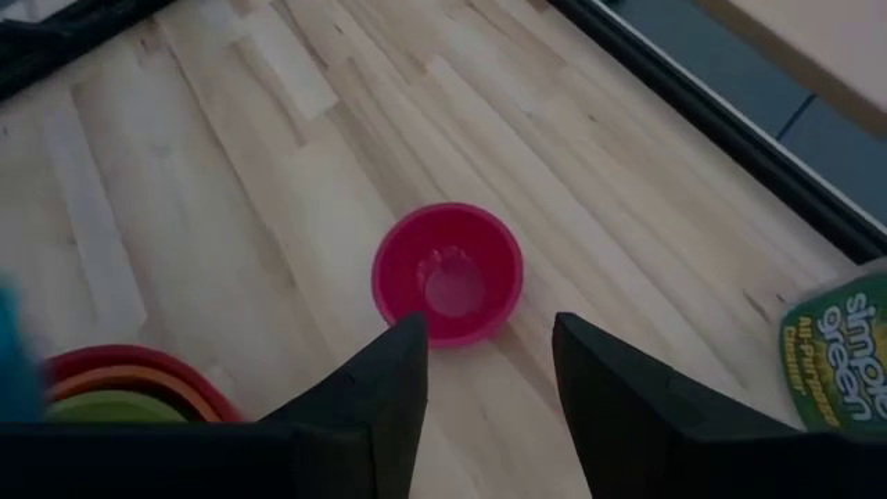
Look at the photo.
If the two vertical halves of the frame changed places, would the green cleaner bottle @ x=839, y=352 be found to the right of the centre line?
no
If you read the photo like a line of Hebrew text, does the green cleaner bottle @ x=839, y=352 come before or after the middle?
before
